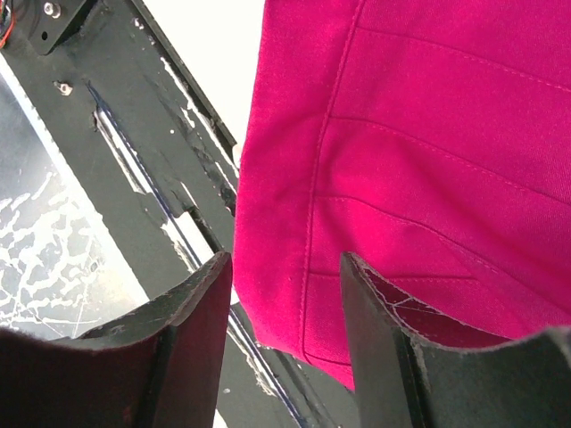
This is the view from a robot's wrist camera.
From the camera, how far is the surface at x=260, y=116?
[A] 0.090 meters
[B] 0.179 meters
[B]
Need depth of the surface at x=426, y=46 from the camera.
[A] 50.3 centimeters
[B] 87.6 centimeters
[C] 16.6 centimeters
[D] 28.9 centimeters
[C]
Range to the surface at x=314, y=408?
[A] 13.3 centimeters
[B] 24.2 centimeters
[B]
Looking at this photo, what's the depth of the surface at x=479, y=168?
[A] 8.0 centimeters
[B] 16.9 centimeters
[B]
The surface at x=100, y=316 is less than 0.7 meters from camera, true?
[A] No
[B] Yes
[B]
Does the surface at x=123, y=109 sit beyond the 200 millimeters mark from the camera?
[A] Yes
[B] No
[A]
